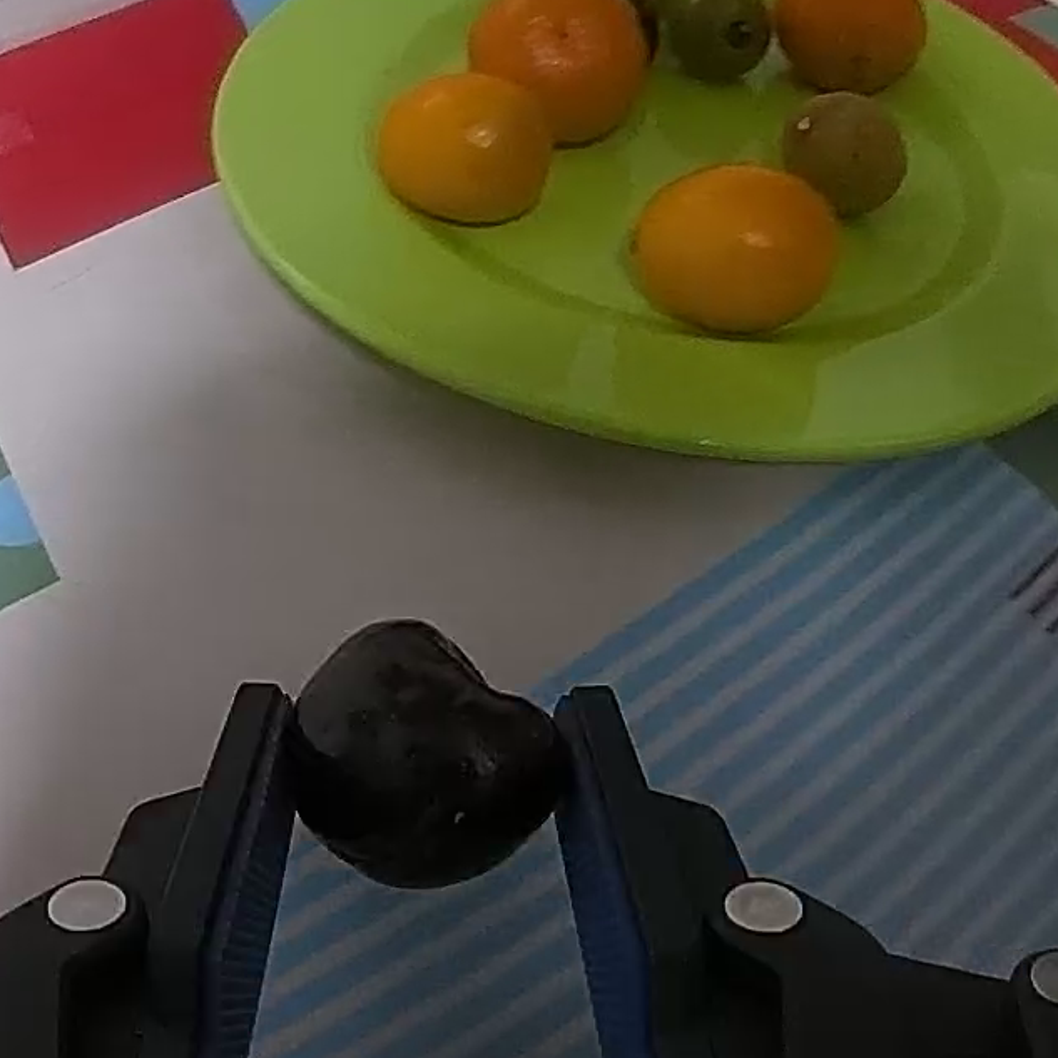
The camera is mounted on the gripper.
In top-left-origin pixel coordinates, would checking whether the y of the oranges is below the y of the dark plum numerically return true?
yes

If a spotlight sweeping sideways lit the dark plum first and then the oranges, which way was it moving, right or left?
right

Which way should I push the oranges to get it farther from the dark plum: left or right, from the camera's view?
right

With col = int(2 * x / width), which index would the green plate seen at (1022, 325) get, column 1 or column 0?
column 1

